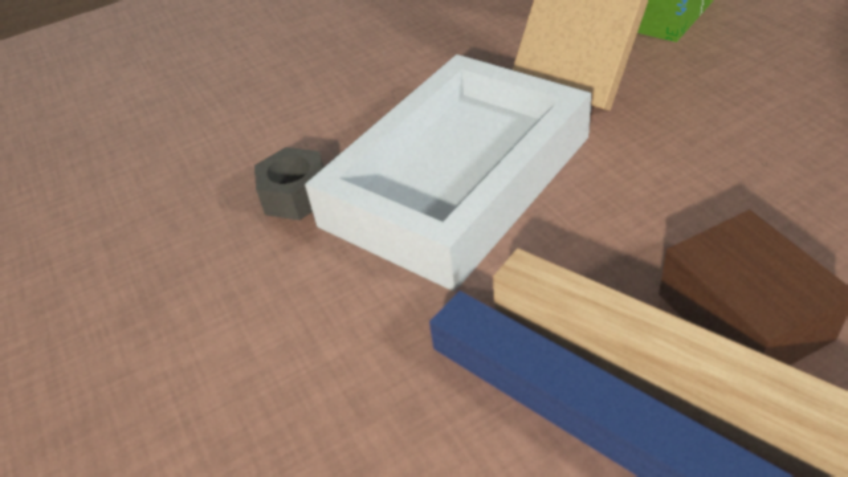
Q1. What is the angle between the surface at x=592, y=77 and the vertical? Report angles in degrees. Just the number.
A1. 37

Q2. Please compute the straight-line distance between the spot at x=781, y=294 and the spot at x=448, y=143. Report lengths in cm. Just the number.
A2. 13.4

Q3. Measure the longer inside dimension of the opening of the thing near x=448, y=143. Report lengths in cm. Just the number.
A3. 7.9

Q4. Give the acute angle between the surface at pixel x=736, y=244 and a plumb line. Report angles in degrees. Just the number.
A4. 90

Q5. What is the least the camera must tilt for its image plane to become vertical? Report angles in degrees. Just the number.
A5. 44

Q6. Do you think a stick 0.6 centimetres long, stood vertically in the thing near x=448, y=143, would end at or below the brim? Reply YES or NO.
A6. YES

